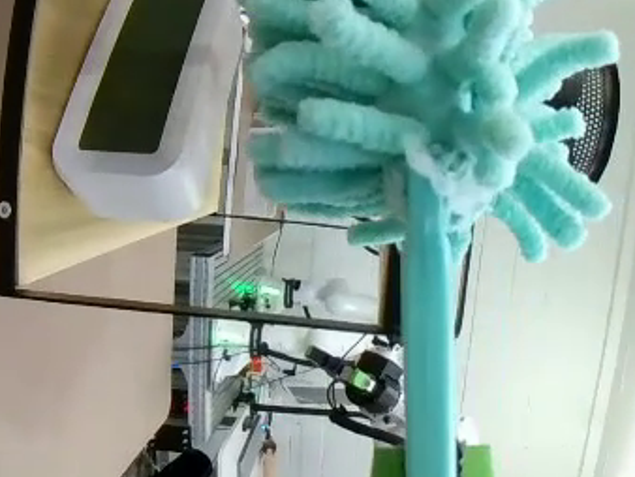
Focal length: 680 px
**Question:** Depth estimate for pixel (x=408, y=472), please. Tell me briefly.
**Answer:** Close to 0.119 m.

**Question:** Depth estimate for pixel (x=294, y=466), please. Tell me briefly.
**Answer:** Close to 3.988 m.

**Question:** Depth estimate for pixel (x=386, y=25), please. Tell me briefly.
**Answer:** Close to 0.118 m.

**Question:** Depth estimate for pixel (x=440, y=447), please. Tell me briefly.
**Answer:** Close to 0.118 m.

